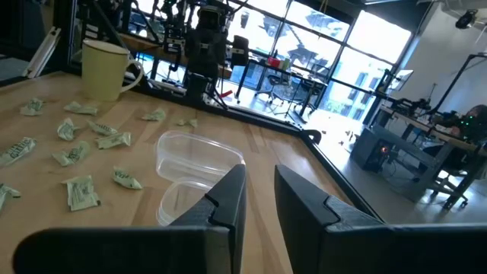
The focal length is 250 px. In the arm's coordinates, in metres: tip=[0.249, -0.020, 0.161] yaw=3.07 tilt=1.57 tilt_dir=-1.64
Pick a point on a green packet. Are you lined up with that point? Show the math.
Green packet: at (66, 159)
Spot straight below the gripper: below the image
Error right in the image ≈ -0.215 m
Error up in the image ≈ 0.208 m
Image right, in the arm's axes = (cos(yaw), sin(yaw)) = (cos(3.07), sin(3.07)) = (-0.997, 0.072)
Image up, in the arm's axes = (-sin(yaw), cos(yaw)) = (-0.072, -0.997)
Move = error right * image right + error up * image up = -0.215 * (-0.997, 0.072) + 0.208 * (-0.072, -0.997) = (0.199, -0.223) m
Target = tip + move = (0.249, -0.020) + (0.199, -0.223) = (0.448, -0.243) m
Distance to move = sqrt(0.199^2 + (-0.223)^2) = 0.299 m
Lined up (within 0.02 m)? 0.299 >= 0.02, so no
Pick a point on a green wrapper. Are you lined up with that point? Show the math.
Green wrapper: at (84, 199)
Spot straight below the gripper: below the image
Error right in the image ≈ -0.156 m
Error up in the image ≈ 0.148 m
Image right, in the arm's axes = (cos(yaw), sin(yaw)) = (cos(3.07), sin(3.07)) = (-0.997, 0.072)
Image up, in the arm's axes = (-sin(yaw), cos(yaw)) = (-0.072, -0.997)
Move = error right * image right + error up * image up = -0.156 * (-0.997, 0.072) + 0.148 * (-0.072, -0.997) = (0.145, -0.159) m
Target = tip + move = (0.249, -0.020) + (0.145, -0.159) = (0.394, -0.179) m
Distance to move = sqrt(0.145^2 + (-0.159)^2) = 0.215 m
Lined up (within 0.02 m)? 0.215 >= 0.02, so no
